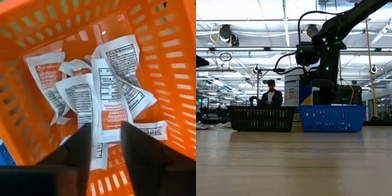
Input: What is the distance between the camera and the orange bin at <191, 76> in inches?
Output: 3.9
Input: Operator here: in the gripper camera, should I jog up or down to aim at the orange bin at <191, 76>?
Output: up
Input: My fingers vs the orange bin at <191, 76>: how far apart, left to right in inches? Count left as positive.
Output: -1.9
